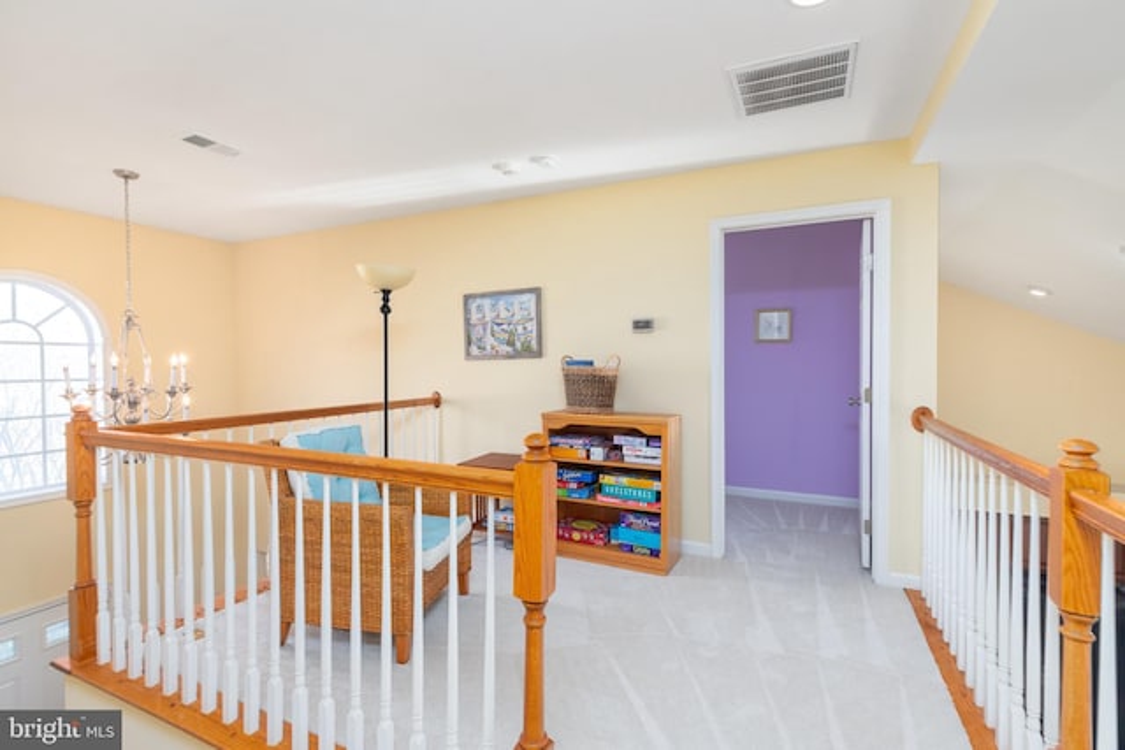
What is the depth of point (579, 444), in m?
3.279
